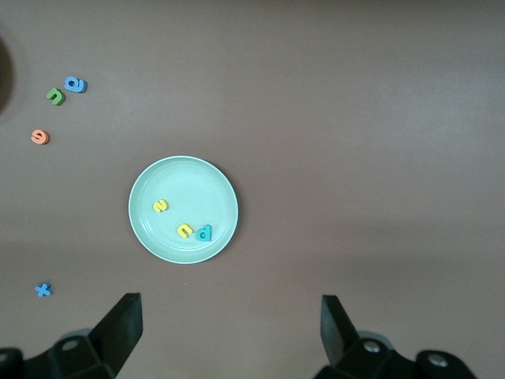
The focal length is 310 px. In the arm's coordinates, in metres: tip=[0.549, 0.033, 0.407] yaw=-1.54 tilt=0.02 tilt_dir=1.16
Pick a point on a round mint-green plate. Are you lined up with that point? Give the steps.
Round mint-green plate: pixel (199, 193)
Where the gripper would land: (250, 199)
Offset right in the picture: about -0.096 m
Offset up in the picture: about 0.012 m
Picture right, in the arm's axes = (cos(yaw), sin(yaw)) = (cos(-1.54), sin(-1.54)) = (0.031, -1.000)
Picture up, in the arm's axes = (-sin(yaw), cos(yaw)) = (1.000, 0.031)
Move = offset right * picture right + offset up * picture up = -0.096 * (0.031, -1.000) + 0.012 * (1.000, 0.031) = (0.009, 0.096) m
Target = tip + move = (0.549, 0.033) + (0.009, 0.096) = (0.558, 0.129) m
Distance to move = sqrt(0.009^2 + 0.096^2) = 0.096 m
Lined up (within 0.02 m)? 0.096 >= 0.02, so no
